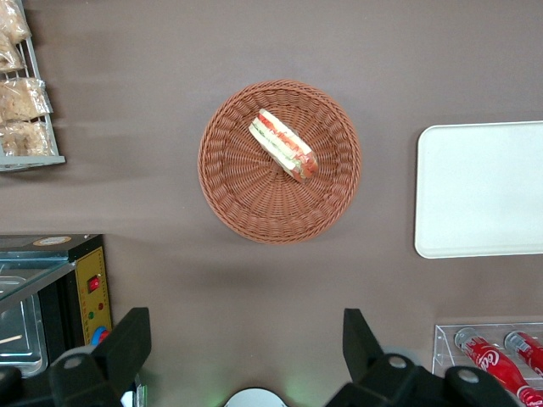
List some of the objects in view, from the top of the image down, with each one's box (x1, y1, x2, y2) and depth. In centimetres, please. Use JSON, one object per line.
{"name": "gray wire rack", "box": [0, 0, 65, 172], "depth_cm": 60.3}
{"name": "plastic-wrapped bread", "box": [0, 78, 52, 122], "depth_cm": 57.9}
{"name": "brown wicker basket", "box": [199, 80, 361, 243], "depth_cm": 64.3}
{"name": "plastic-wrapped bread", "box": [249, 109, 318, 182], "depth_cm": 51.1}
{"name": "white rectangular tray", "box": [415, 121, 543, 258], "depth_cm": 65.1}
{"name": "plastic-wrapped bread", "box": [0, 121, 53, 156], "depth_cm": 59.5}
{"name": "black toaster oven", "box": [0, 235, 112, 377], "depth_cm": 55.5}
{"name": "clear plastic bin", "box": [432, 323, 543, 390], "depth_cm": 71.9}
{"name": "red soda bottle", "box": [455, 328, 543, 407], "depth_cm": 65.0}

